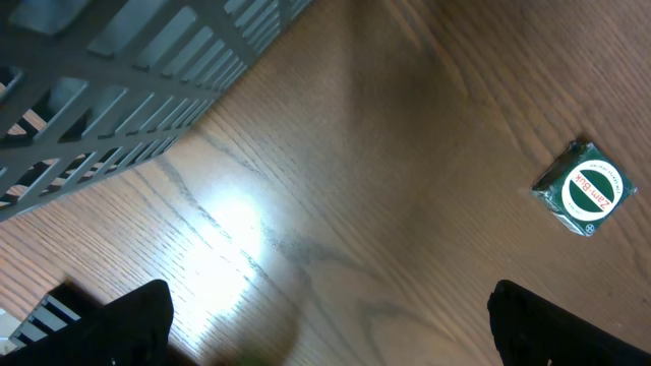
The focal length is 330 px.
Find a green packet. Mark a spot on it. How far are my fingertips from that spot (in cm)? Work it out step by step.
Where the fingertips would meet: at (324, 300), depth: about 9.5 cm
Green packet: at (582, 188), depth: about 30.1 cm
Forward = object depth - fingertip depth = 30.1 - 9.5 = 20.6 cm
Right of the fingertips: about 23.5 cm
Down from the fingertips: about -2.9 cm
Distance = sqrt(forward^2 + right^2 + down^2) = sqrt(20.6^2 + 23.5^2 + (-2.9)^2) = 31.4 cm
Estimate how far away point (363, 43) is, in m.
0.292
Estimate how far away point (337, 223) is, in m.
0.317
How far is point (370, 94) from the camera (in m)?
0.299
